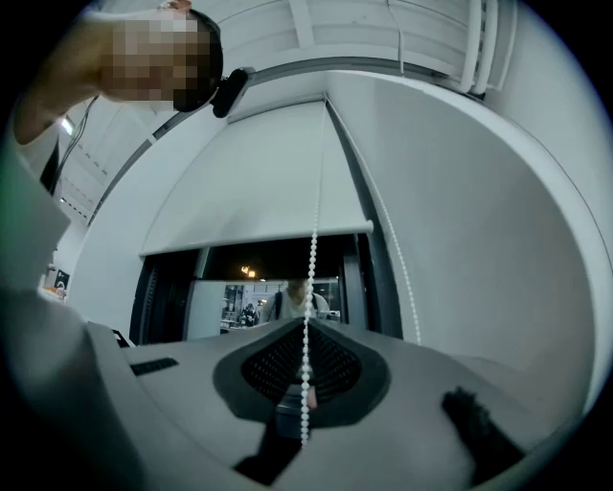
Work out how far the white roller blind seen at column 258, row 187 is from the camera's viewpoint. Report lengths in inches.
approximately 13.6 inches
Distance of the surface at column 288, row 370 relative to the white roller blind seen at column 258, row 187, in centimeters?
approximately 37.3 centimeters
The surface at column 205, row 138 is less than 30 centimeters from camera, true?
no
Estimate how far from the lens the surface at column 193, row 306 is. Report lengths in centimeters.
approximately 53.4 centimeters
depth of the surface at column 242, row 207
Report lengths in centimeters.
approximately 32.0 centimeters
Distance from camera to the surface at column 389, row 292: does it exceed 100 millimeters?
yes
